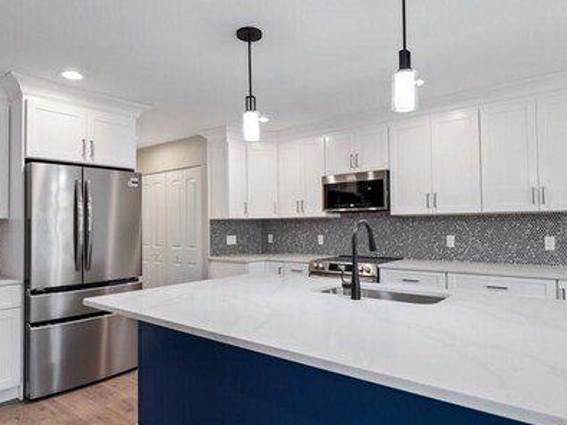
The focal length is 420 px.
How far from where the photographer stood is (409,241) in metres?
4.27

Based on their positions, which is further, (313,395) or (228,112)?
(228,112)

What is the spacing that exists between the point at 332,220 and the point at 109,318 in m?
2.59

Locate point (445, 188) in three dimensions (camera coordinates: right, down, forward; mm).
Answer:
(1452, -211, 3789)

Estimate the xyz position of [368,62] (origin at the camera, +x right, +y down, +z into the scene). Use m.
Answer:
(0.58, -1.03, 2.91)

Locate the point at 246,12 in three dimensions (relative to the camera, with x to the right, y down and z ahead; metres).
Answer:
(-0.19, -1.03, 2.17)

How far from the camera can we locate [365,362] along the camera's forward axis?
1.19m

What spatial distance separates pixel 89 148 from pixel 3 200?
76cm

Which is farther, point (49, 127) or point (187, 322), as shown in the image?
point (49, 127)

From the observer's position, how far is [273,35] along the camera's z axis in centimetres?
244

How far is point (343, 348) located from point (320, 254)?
3.64 m

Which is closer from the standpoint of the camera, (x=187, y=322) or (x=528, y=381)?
(x=528, y=381)

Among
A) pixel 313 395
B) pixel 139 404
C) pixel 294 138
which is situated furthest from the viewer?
pixel 294 138

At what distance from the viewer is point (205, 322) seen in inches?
64.7

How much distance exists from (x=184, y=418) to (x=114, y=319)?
1.71 metres

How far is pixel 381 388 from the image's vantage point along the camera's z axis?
1.43 metres

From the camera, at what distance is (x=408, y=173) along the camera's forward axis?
400cm

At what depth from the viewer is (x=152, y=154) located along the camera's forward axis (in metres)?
5.80

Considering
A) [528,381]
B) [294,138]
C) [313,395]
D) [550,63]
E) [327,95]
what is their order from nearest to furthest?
[528,381] < [313,395] < [550,63] < [327,95] < [294,138]

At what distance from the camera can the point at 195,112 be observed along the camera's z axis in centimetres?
415

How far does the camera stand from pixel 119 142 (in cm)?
376

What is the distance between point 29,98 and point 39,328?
68.4 inches

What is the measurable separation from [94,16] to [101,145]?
162cm
